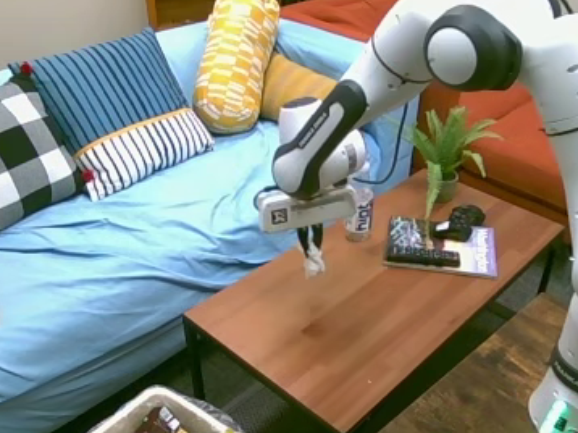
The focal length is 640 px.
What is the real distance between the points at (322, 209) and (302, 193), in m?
0.201
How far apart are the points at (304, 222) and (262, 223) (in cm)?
8.5
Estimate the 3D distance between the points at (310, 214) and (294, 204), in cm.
4.2
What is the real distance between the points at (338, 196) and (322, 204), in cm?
3.6
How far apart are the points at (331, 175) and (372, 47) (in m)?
0.234
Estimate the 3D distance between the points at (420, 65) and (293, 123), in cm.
31.0
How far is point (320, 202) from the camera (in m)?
1.265
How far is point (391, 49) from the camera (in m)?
0.904
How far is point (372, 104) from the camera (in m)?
0.949
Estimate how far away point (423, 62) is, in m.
0.895
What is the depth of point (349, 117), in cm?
96.1
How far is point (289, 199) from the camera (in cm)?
123.9
